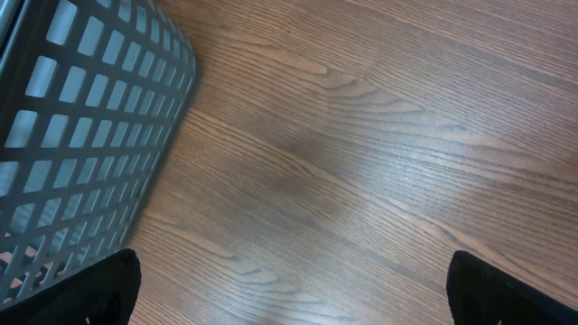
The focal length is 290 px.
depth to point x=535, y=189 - 34.8 cm
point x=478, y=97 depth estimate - 35.6 cm
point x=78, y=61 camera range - 21.1 cm
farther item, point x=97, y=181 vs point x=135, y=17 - point x=97, y=181
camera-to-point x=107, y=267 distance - 8.0 cm
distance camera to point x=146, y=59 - 27.9 cm
